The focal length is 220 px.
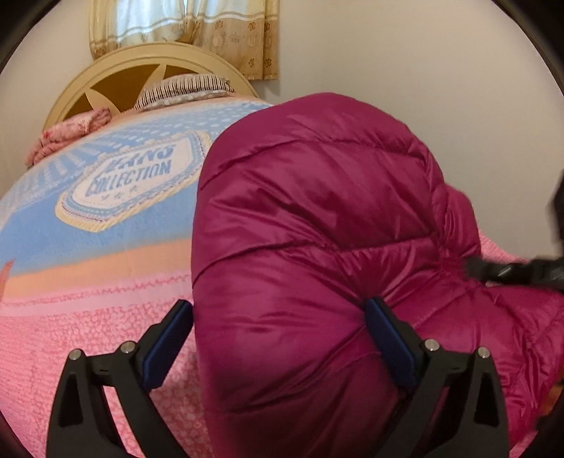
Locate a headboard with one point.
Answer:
(140,70)

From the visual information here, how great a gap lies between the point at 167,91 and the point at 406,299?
4.615 ft

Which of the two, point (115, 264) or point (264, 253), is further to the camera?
point (115, 264)

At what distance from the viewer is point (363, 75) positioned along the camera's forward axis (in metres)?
1.071

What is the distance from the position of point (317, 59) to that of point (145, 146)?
1683 mm

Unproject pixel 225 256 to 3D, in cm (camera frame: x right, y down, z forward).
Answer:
(-2.6, 0.8, 10.8)

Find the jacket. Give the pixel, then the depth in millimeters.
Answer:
(317, 246), 111 millimeters

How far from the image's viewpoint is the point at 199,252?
0.120 m

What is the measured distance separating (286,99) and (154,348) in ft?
6.143

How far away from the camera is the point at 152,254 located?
178 mm

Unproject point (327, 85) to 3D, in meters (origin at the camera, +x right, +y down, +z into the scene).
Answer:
(0.423, -1.274, 1.395)

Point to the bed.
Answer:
(88, 334)

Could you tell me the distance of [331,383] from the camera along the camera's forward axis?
76mm

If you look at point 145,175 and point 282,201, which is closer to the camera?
point 282,201

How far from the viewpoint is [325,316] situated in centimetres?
9.4

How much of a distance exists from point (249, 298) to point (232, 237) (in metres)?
0.035

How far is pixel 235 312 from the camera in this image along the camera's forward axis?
0.091m

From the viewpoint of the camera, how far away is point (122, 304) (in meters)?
0.134

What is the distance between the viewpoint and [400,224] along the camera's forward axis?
0.131 m

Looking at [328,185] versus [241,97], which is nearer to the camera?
[328,185]
